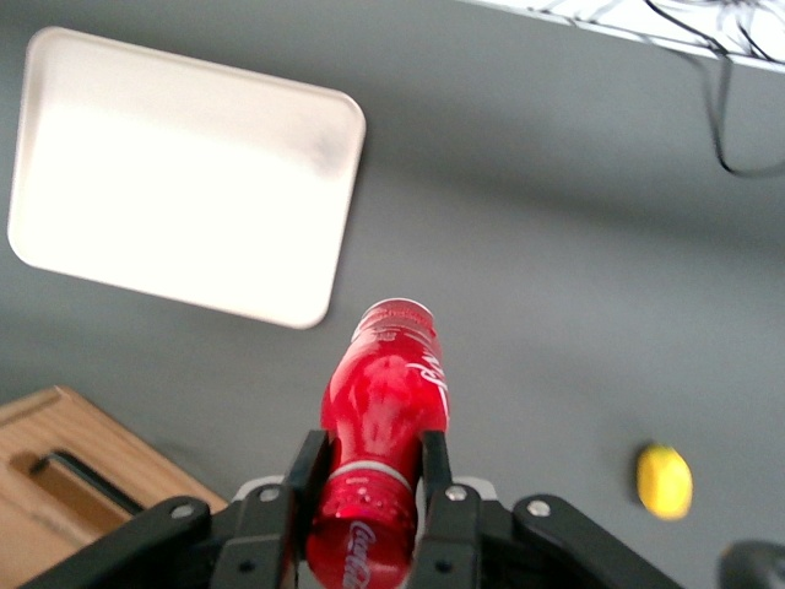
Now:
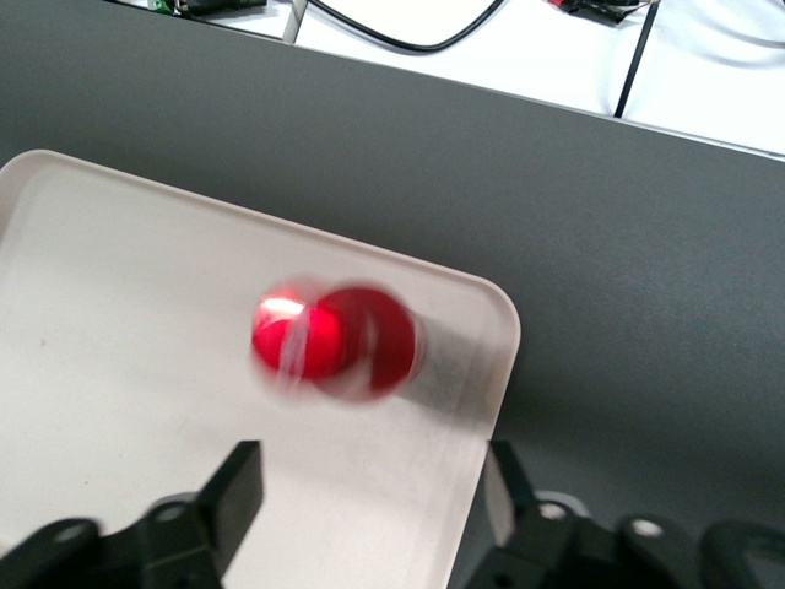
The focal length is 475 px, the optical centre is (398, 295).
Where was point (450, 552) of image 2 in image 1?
[338, 247]
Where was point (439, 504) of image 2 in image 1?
[330, 223]
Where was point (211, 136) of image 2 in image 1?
[165, 12]
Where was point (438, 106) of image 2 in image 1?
out of view
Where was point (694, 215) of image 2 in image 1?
[465, 44]
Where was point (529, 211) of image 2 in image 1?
[368, 49]
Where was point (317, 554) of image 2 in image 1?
[267, 256]
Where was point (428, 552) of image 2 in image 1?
[326, 249]
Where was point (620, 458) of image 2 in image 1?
[425, 189]
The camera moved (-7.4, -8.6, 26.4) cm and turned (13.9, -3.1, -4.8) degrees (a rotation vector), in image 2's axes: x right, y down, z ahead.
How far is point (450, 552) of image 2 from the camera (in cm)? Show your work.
Match in image 1: (338, 247)
Lens distortion: small
Without the rotation = (338, 247) rotated by (-13.9, 3.1, 4.8) degrees = (363, 359)
Parallax in y = 359 - 552 = -193 px
Pixels from centre = 359 - 295 = 64 px
Depth = (focal length * move down - pixels from centre * move ahead) / parallax = (475 * (-8.6) - 64 * 26.4) / (-193) = (-4085 - 1689.6) / (-193) = -5774.6 / (-193) = 29.9 cm
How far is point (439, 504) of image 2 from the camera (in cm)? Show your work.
Match in image 1: (330, 223)
Lens distortion: small
Without the rotation = (330, 223) rotated by (-13.9, 3.1, 4.8) degrees = (358, 335)
Parallax in y = 335 - 504 = -169 px
Pixels from centre = 335 - 295 = 40 px
Depth = (focal length * move down - pixels from centre * move ahead) / parallax = (475 * (-8.6) - 40 * 26.4) / (-169) = (-4085 - 1056) / (-169) = -5141 / (-169) = 30.4 cm
